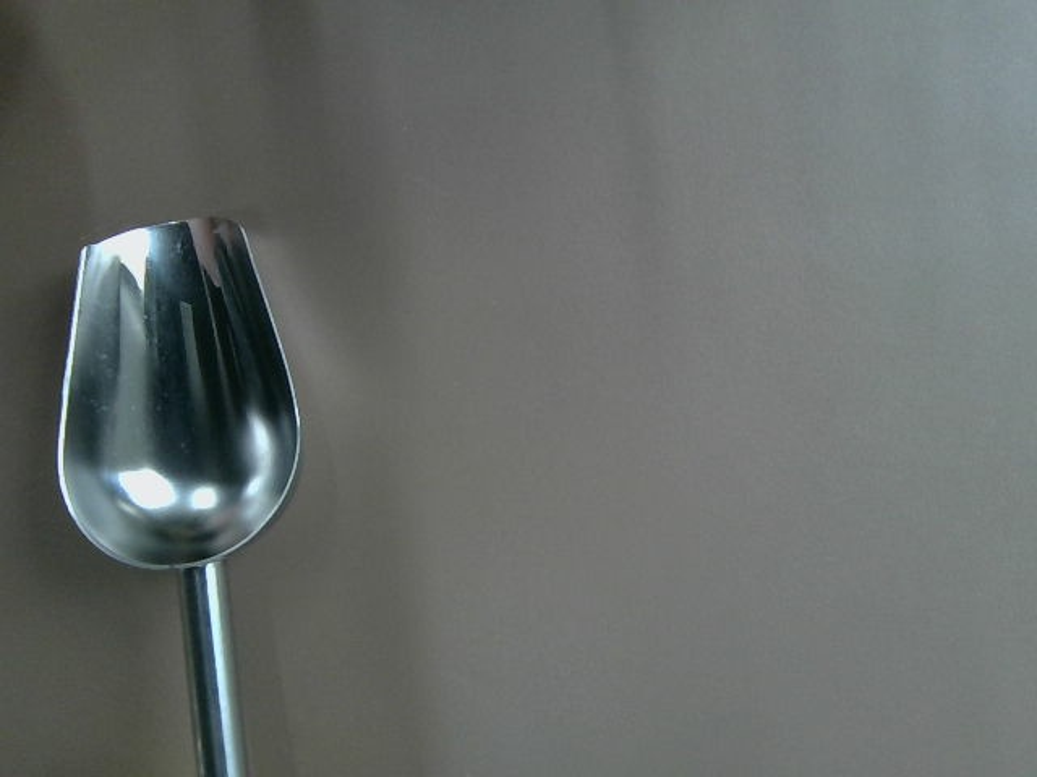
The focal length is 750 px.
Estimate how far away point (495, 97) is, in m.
0.33
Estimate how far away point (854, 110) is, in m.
0.33
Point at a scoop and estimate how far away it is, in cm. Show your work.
Pixel: (179, 437)
Edge pixels: (65, 497), (285, 497)
Size in pixels = 285 - 65 = 220 px
True size ≈ 8.5 cm
Distance from the camera = focal length × true size / size in pixels = 750 × 8.5 / 220 = 29.0 cm
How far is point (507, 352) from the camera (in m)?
0.34
